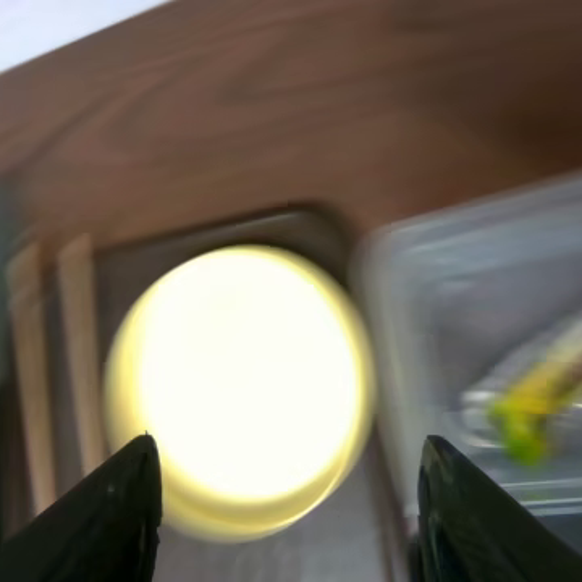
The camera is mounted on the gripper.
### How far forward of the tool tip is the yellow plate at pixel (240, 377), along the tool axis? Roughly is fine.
23 cm

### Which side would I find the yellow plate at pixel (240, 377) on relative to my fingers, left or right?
left

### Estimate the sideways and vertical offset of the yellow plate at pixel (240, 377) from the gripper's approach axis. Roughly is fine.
3 cm to the left, 14 cm down

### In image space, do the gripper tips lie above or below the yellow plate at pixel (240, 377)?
below

